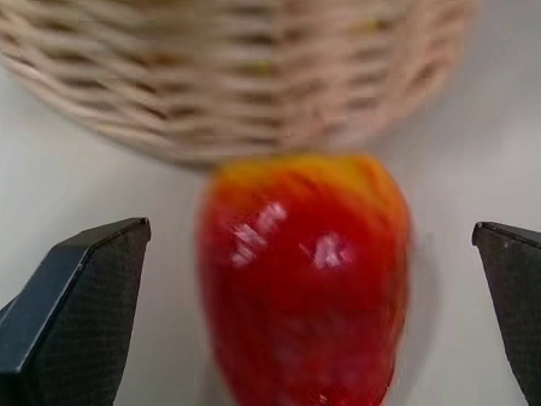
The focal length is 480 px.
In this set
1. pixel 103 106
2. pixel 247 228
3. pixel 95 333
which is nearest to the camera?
pixel 95 333

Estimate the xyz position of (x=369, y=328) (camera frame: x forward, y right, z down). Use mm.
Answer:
(100, 21, 27)

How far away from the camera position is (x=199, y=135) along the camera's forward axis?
144mm

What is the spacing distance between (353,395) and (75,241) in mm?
64

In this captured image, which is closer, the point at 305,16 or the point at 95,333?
the point at 95,333

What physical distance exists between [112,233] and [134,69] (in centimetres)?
6.2

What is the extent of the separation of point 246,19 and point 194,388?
8.7 cm

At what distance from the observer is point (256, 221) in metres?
0.101

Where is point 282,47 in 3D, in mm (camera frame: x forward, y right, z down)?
(121, 3, -39)

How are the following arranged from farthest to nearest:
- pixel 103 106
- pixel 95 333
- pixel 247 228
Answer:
pixel 103 106, pixel 247 228, pixel 95 333

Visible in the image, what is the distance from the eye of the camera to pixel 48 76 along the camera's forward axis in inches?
5.65

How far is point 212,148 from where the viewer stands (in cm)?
14.8

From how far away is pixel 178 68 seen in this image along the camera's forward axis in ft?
0.413

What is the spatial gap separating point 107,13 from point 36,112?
7.0 cm

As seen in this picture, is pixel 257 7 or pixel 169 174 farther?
pixel 169 174

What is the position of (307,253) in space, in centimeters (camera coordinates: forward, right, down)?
(9.7, 0.8, 1.0)

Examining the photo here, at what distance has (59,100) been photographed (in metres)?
0.149

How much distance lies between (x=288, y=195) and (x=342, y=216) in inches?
0.49

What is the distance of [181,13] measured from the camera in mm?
113

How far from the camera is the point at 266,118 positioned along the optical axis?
139mm

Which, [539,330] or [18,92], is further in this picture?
[18,92]

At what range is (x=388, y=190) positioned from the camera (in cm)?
11.4

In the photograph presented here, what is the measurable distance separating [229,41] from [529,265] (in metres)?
0.083
